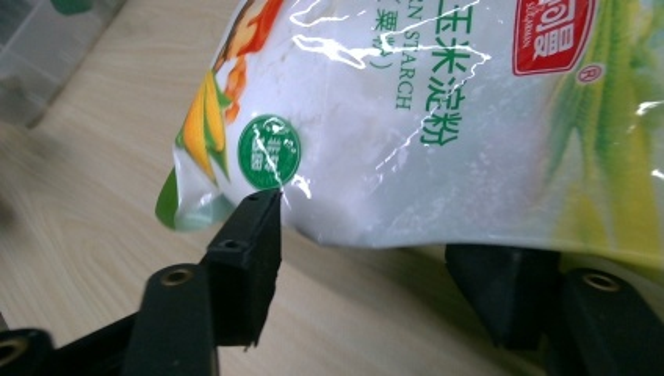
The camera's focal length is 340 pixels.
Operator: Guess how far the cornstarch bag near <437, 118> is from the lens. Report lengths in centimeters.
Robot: Roughly 7.8 cm.
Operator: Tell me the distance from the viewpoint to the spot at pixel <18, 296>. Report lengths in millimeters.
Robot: Roughly 231 mm.
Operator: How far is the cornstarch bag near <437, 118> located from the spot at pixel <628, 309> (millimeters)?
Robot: Roughly 50 mm.
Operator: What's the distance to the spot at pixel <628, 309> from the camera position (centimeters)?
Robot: Roughly 5.8 cm.
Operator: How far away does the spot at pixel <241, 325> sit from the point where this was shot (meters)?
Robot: Roughly 0.073 m.
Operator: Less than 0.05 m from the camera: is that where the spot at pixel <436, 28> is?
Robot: No.
